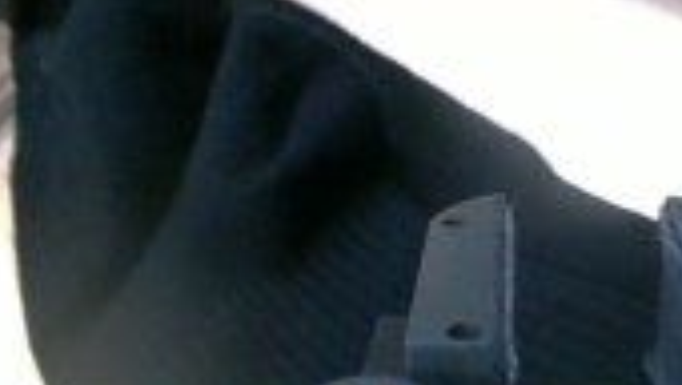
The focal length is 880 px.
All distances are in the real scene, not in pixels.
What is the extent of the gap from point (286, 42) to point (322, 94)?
20mm

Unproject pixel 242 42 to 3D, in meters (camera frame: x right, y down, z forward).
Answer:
(-0.021, -0.034, 0.204)

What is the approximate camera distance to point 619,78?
16.5 cm

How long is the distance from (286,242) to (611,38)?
77 millimetres

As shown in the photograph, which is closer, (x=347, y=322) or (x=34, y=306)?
(x=347, y=322)

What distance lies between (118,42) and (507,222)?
138mm

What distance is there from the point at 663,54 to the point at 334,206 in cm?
7.1

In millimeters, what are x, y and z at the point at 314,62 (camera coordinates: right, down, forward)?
(-5, -28, 195)

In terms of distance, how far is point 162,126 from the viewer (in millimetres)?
202

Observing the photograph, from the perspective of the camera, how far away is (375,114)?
0.180 metres

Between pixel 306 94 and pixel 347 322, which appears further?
pixel 306 94

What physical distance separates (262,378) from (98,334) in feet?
0.153

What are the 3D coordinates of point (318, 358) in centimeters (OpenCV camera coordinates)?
(-0.3, 2.8, 15.1)

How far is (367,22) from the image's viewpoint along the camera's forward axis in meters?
0.220

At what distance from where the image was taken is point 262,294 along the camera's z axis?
171 millimetres

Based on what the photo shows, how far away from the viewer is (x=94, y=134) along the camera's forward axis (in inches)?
7.96

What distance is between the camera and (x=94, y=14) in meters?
0.214

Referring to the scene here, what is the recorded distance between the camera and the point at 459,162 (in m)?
0.167

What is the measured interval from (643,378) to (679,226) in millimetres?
28

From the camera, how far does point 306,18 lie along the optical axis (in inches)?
8.28
